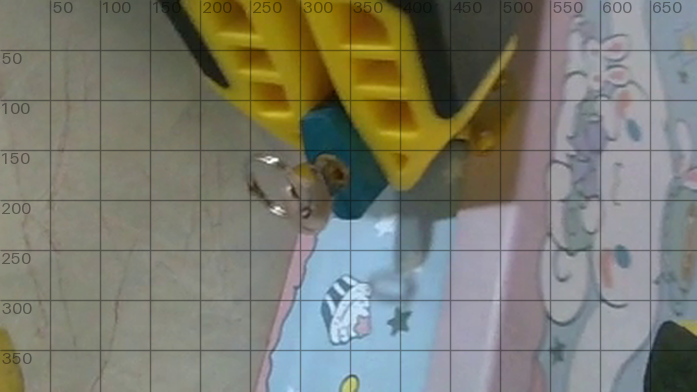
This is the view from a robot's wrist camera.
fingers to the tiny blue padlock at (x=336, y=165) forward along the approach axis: 5.3cm
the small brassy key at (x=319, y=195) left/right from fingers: left by 0.3cm
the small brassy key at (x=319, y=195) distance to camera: 13.6cm
